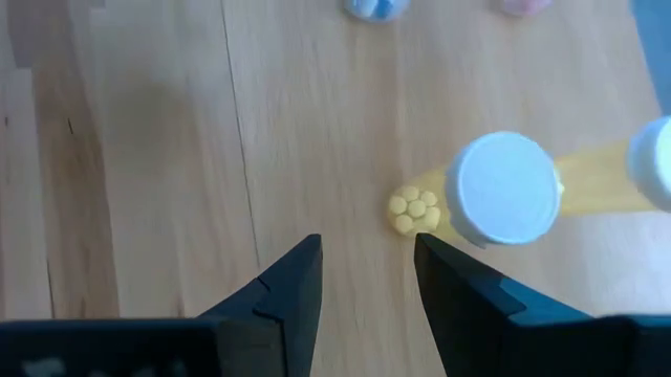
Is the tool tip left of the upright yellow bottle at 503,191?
yes

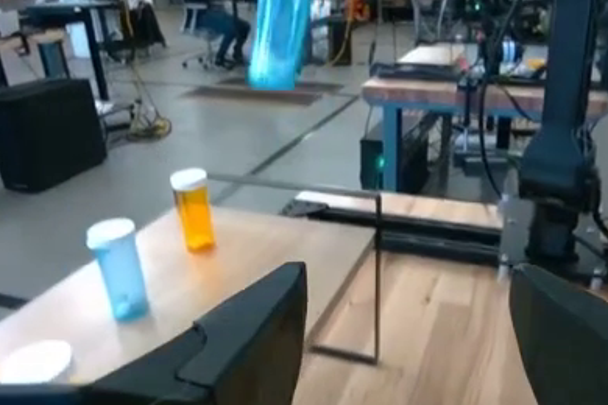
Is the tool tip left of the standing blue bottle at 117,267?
no

